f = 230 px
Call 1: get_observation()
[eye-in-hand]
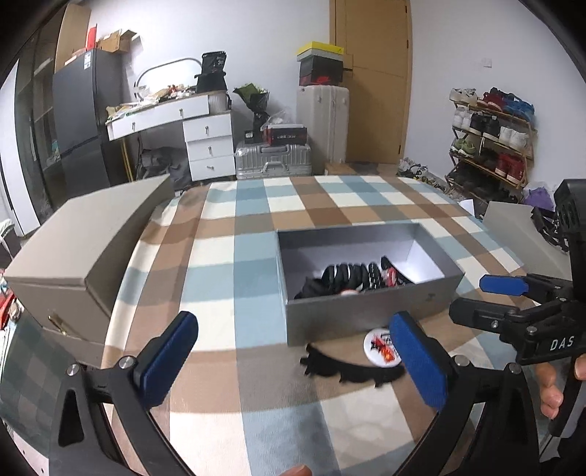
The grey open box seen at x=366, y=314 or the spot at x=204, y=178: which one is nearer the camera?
grey open box seen at x=366, y=314
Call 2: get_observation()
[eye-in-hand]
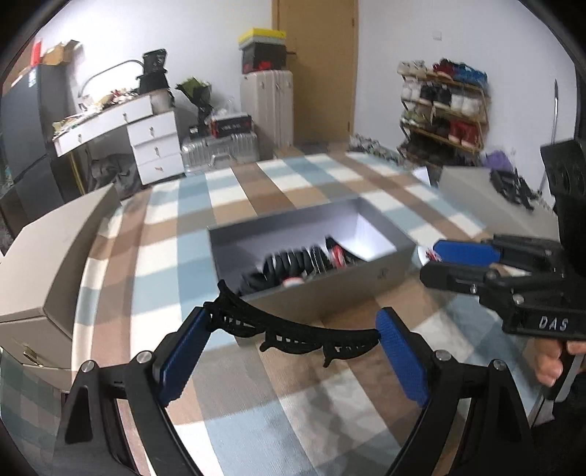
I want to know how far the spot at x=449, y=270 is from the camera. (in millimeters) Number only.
113
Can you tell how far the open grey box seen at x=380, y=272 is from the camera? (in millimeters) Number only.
191
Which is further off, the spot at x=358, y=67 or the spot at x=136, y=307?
spot at x=358, y=67
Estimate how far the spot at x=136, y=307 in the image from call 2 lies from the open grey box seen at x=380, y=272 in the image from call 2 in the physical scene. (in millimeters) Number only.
260
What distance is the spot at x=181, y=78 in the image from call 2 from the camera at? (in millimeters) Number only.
1225
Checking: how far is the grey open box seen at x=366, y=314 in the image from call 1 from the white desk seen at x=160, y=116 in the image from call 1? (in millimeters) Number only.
1649
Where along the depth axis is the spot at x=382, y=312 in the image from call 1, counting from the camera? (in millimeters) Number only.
184
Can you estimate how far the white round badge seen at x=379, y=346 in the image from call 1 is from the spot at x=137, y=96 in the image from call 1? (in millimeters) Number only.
2144
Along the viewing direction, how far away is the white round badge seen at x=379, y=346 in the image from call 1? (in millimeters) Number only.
184
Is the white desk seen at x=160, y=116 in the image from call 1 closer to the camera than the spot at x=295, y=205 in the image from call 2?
No.
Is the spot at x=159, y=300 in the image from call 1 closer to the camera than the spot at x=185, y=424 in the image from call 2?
No.
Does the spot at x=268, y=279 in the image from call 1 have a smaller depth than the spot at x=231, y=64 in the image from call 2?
Yes.
